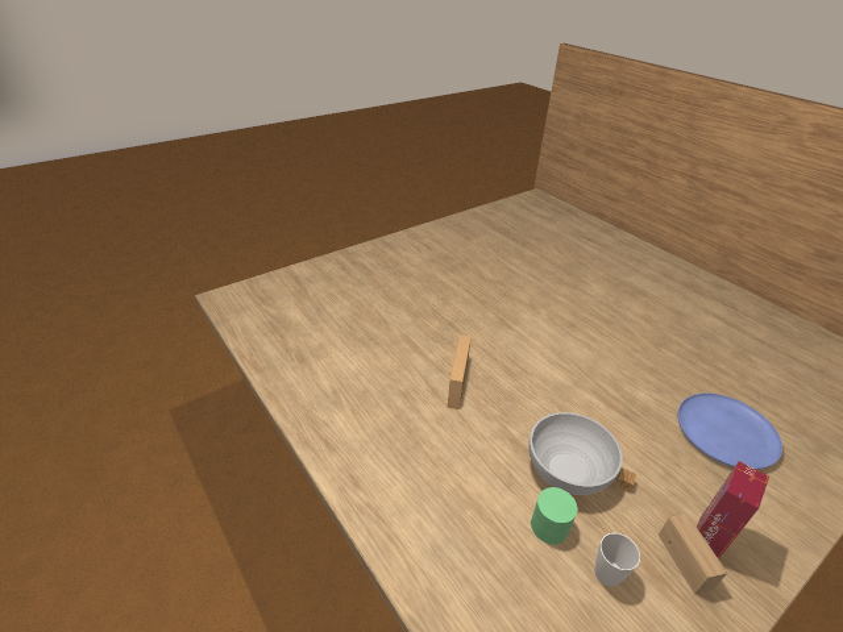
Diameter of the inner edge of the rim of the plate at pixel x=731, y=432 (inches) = 6.6
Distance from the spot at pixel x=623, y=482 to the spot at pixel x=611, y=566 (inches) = 7.1
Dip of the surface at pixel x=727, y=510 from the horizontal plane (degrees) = 90
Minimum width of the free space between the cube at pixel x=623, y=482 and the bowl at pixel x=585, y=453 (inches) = 0.5
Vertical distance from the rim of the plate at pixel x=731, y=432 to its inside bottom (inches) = 0.5
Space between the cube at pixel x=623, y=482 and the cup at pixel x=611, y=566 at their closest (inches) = 5.0
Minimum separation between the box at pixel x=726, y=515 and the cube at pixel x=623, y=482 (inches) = 4.0
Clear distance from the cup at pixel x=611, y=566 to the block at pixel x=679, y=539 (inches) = 3.1
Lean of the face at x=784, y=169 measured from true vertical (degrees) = 0
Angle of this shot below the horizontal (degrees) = 38
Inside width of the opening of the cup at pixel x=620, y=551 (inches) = 1.9
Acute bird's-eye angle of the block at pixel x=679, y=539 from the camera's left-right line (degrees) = 78
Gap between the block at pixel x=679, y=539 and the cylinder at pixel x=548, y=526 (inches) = 5.3
